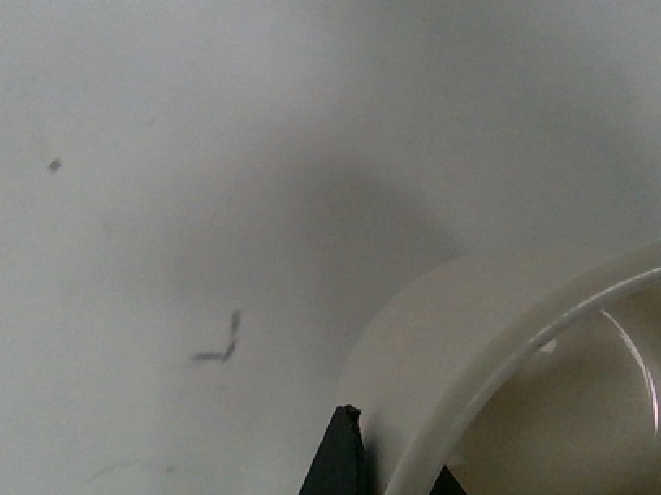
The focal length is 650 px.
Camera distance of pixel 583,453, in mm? Approx. 155mm
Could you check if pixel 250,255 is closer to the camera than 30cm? Yes
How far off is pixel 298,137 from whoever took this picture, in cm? Approx. 20.6cm
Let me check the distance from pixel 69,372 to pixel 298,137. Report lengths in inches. Approx. 4.0in
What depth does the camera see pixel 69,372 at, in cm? Approx. 19.1cm
